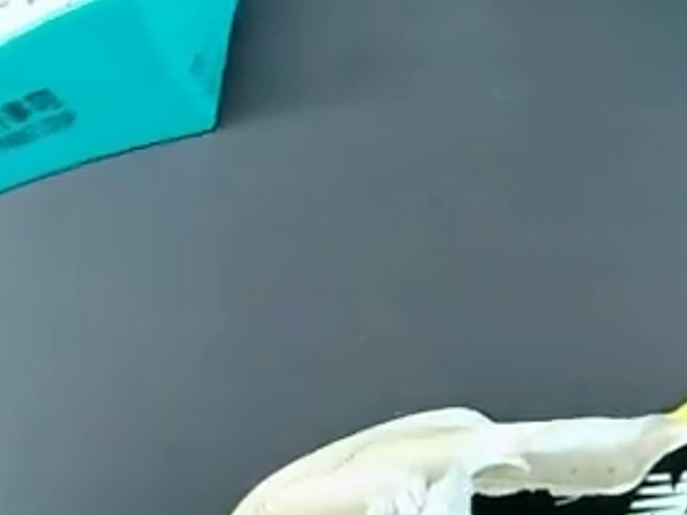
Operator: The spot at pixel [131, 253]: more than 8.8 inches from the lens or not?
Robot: Yes
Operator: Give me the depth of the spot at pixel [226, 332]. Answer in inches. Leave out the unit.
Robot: 11.6
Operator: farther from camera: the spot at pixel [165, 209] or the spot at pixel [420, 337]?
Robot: spot at pixel [165, 209]
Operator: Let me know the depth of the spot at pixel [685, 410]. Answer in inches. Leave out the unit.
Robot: 8.2
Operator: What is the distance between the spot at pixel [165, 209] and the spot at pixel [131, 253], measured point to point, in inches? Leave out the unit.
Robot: 1.4
